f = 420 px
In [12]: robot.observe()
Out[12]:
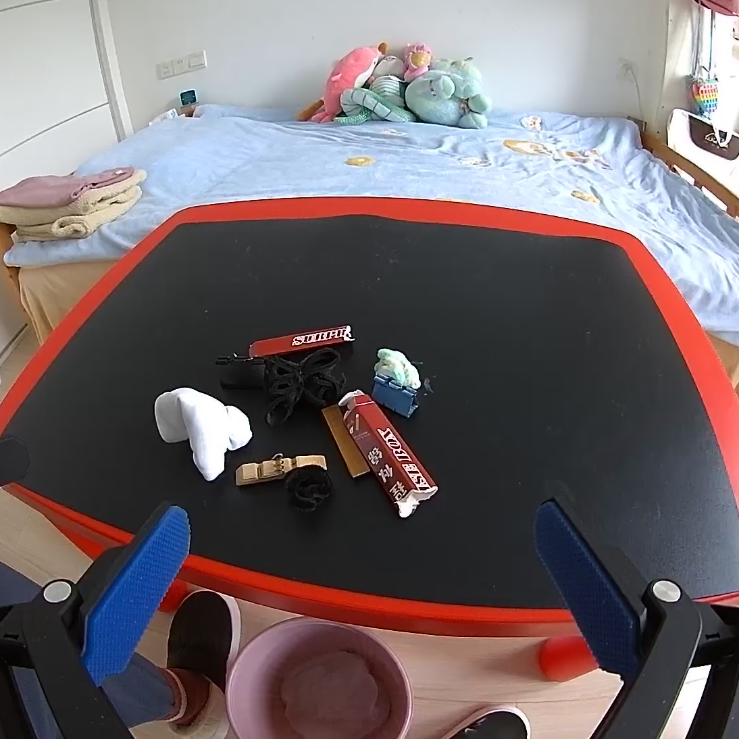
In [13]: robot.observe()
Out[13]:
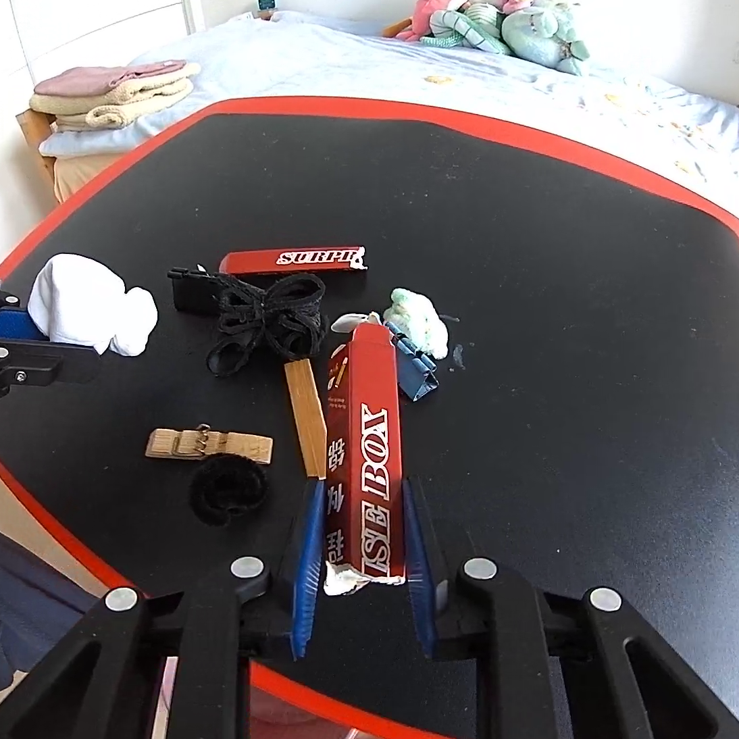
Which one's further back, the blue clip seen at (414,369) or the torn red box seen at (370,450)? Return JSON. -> {"answer": "blue clip"}
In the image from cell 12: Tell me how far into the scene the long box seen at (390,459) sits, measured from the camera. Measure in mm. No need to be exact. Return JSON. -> {"answer_mm": 244}
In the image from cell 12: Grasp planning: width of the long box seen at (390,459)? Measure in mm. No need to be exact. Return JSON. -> {"answer_mm": 26}
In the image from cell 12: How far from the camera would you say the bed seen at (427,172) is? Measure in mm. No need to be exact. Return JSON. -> {"answer_mm": 804}
